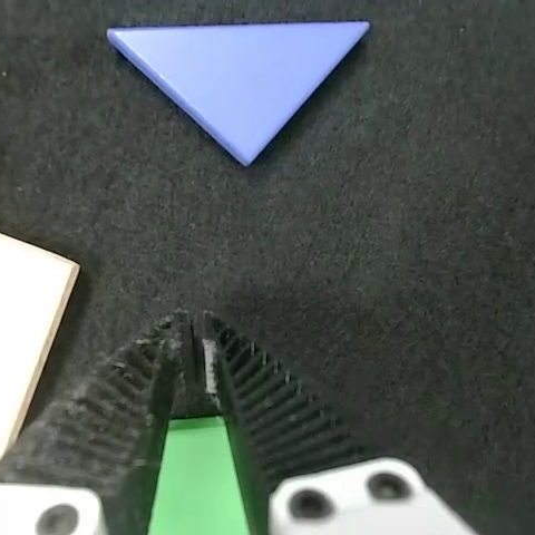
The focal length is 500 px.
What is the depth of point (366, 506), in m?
0.07
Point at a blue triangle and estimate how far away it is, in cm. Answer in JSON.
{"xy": [242, 79], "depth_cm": 13.0}
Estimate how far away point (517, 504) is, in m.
0.15
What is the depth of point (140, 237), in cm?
13.8
